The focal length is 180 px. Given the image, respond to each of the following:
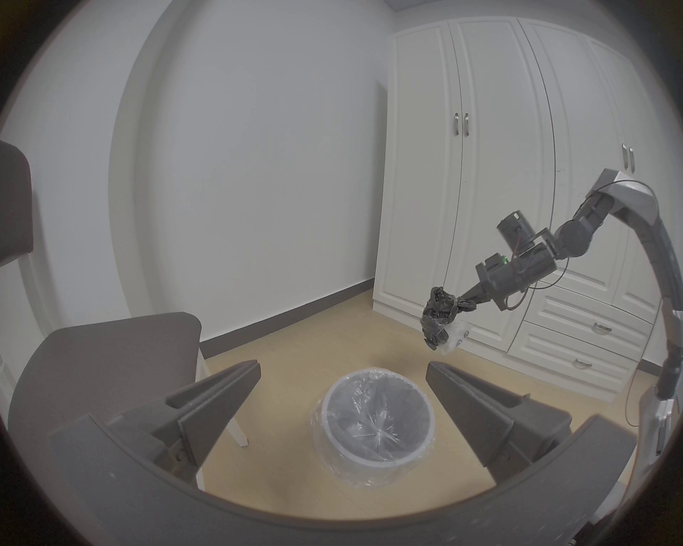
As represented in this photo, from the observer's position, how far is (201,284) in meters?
0.59

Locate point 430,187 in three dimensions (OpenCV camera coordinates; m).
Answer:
(0.417, -0.400, 0.758)

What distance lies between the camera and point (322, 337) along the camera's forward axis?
896mm

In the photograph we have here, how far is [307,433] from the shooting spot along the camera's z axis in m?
0.44

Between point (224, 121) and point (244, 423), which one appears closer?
point (244, 423)

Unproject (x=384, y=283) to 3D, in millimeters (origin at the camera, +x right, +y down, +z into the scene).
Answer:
(252, 58, 1063)

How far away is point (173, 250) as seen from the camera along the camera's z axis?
0.49m

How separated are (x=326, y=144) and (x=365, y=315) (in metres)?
0.98

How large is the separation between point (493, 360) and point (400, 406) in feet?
2.24

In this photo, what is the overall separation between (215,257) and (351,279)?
857 millimetres

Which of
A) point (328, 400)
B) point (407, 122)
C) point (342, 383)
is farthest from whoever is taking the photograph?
point (407, 122)

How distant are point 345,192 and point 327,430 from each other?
1.05m

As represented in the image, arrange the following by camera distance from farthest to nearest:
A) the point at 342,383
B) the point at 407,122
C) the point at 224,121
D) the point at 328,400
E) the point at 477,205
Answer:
the point at 407,122
the point at 477,205
the point at 224,121
the point at 342,383
the point at 328,400

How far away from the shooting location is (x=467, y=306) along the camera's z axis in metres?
0.32

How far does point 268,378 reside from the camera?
2.043ft

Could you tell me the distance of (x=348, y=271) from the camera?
47.80 inches

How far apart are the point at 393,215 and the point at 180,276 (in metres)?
0.99

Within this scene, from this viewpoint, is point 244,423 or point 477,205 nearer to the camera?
point 244,423

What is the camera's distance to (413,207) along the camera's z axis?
84.1 centimetres

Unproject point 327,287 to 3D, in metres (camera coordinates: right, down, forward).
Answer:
(-0.081, 0.083, 1.106)

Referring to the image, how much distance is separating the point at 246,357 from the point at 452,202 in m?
1.13

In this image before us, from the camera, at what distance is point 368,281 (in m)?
1.42
